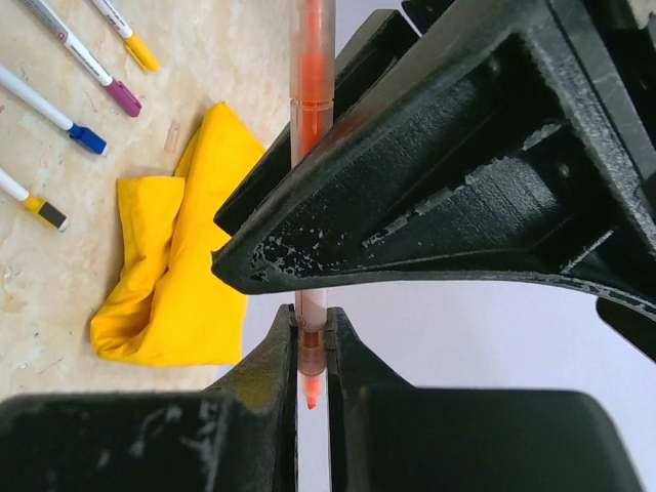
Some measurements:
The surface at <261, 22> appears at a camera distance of 55.4 cm.
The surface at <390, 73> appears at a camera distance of 8.1 cm.
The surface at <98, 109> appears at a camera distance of 32.9 cm.
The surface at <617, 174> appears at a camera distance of 7.9 cm.
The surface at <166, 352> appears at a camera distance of 42.0 cm.
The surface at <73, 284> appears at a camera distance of 34.7 cm.
